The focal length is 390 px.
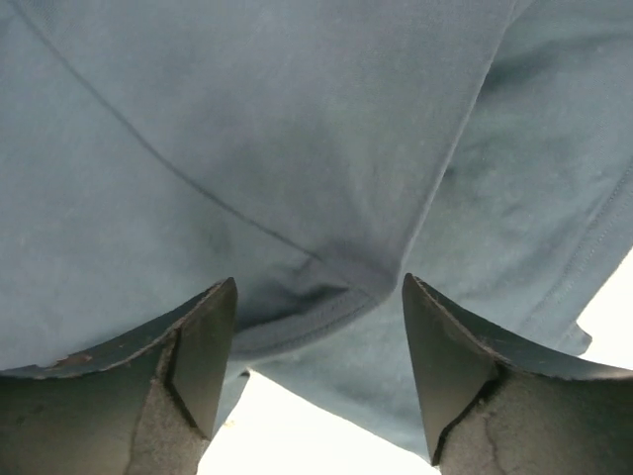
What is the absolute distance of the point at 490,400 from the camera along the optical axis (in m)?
0.072

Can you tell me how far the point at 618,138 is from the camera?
0.612ft

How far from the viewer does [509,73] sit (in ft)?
0.583

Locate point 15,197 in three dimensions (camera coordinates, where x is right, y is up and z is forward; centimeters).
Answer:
(-14.7, 2.0, 18.4)

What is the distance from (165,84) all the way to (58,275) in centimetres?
11.0

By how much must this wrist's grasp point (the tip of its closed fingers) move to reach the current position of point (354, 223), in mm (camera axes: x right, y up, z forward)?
(17, 26, 29)

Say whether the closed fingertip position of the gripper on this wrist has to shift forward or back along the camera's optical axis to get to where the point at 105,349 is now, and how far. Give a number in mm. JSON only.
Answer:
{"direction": "back", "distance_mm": 68}

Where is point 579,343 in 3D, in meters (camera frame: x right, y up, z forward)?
(0.144, -0.059, 0.215)

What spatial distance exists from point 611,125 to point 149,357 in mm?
220

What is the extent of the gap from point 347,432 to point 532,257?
14.3 cm

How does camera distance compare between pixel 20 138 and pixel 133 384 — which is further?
pixel 20 138

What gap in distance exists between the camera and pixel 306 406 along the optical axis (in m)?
0.219

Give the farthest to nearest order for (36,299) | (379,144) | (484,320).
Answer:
(36,299) > (379,144) > (484,320)

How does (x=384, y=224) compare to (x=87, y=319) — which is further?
(x=87, y=319)

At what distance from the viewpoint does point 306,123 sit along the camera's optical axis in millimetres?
172

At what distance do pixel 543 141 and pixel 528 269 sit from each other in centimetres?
6.6

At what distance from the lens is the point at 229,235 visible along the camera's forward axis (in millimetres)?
185

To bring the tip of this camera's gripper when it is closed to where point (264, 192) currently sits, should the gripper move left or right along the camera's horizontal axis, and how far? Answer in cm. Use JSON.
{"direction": "left", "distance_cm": 2.5}

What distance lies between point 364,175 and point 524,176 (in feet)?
0.270

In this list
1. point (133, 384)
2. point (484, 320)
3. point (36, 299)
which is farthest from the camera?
point (36, 299)

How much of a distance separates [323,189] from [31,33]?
144 mm

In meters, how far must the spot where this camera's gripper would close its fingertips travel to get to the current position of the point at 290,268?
0.036

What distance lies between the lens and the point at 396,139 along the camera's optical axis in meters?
0.172

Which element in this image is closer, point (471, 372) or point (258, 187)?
point (471, 372)

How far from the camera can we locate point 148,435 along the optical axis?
0.244ft

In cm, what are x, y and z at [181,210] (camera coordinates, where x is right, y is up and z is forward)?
(-6.7, 1.4, 18.4)

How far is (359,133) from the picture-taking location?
6.77 inches
